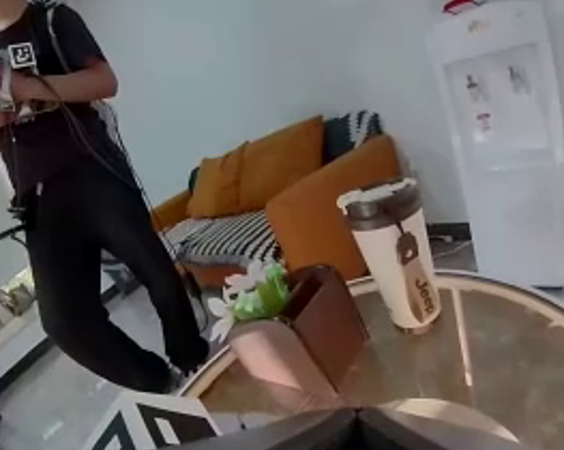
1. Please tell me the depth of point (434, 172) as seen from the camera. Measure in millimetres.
1218
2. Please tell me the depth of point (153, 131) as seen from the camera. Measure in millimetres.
2572
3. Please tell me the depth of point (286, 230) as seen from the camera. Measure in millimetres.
961
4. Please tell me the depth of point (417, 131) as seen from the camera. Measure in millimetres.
1186
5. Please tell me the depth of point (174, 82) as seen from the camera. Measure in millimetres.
2084
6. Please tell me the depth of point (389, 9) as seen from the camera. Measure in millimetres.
1028
